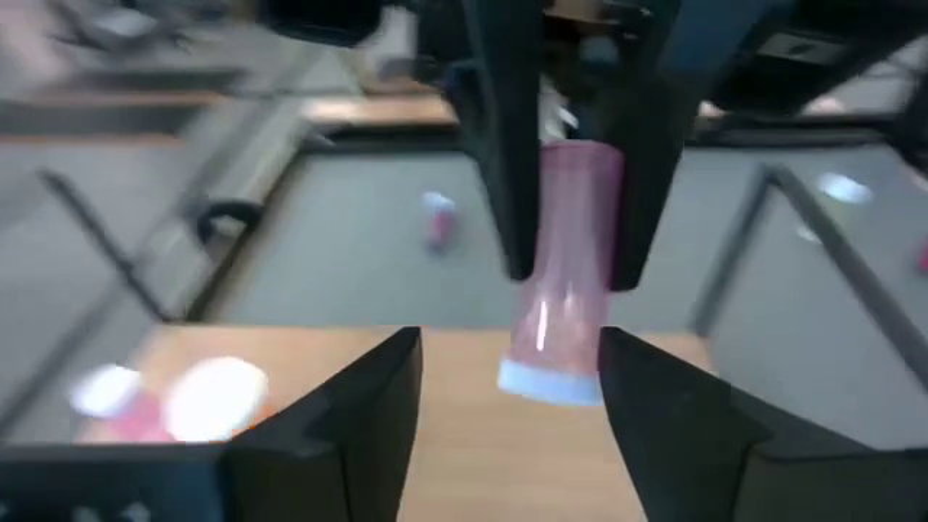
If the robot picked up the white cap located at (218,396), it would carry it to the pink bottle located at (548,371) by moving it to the right in the frame.
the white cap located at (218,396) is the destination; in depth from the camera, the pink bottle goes farther
